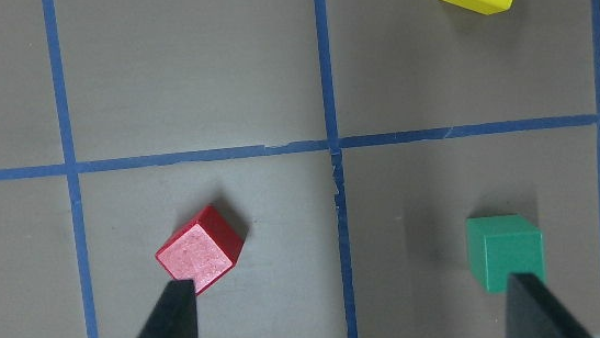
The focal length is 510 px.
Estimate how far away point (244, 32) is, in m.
0.454
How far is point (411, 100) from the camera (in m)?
0.458
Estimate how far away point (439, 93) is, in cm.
45.7
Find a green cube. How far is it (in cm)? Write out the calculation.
Position in the image: (506, 245)
Edges: (469, 256), (543, 250)
Span in the image = √((543 - 469)² + (256 - 250)²) = 74 px
Physical span ≈ 6.3 cm
Distance = focal length × physical span / span in the image = 510 × 6.3 / 74 = 43.4 cm
